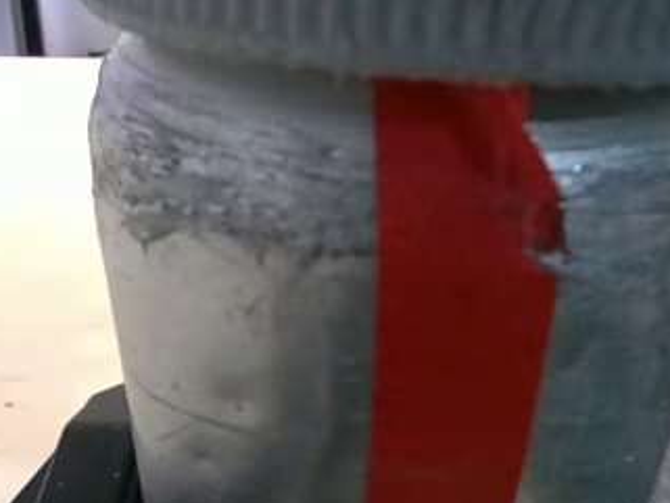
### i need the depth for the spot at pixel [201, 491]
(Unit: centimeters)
Looks like 5.8 cm.

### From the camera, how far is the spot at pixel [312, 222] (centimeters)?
Estimated at 5.3 cm.

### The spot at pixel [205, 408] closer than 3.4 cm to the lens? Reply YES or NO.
NO

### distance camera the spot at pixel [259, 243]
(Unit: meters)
It's about 0.053 m away.

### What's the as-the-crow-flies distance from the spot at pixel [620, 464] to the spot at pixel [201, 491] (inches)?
Approximately 1.2 in.

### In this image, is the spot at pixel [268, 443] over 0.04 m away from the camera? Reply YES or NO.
YES

